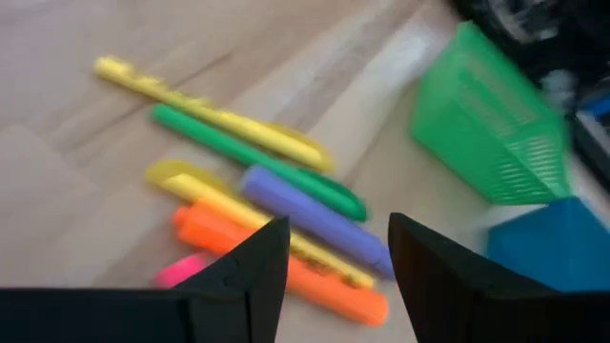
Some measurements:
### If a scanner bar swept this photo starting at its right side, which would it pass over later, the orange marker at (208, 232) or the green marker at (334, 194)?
the orange marker

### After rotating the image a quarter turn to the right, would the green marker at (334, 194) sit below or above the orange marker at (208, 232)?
below

